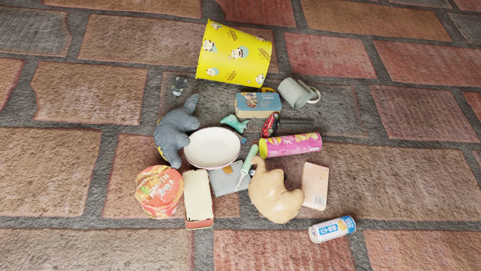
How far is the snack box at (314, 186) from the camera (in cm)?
113.5
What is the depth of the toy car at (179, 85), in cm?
131.9
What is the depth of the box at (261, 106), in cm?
129.9
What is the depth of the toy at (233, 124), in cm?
125.1
